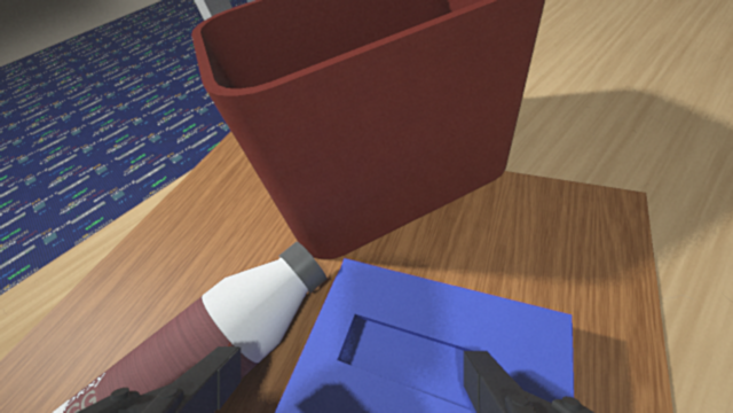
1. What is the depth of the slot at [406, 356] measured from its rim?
roughly 0.5 centimetres
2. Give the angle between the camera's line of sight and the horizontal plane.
roughly 49°
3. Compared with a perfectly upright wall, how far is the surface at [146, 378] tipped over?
roughly 74°
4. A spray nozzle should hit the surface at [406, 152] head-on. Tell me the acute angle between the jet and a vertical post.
roughly 90°
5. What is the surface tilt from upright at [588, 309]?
roughly 90°
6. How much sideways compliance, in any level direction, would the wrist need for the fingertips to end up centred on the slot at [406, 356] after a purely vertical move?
roughly 2.4 centimetres
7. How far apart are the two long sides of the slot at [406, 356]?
roughly 2.4 centimetres
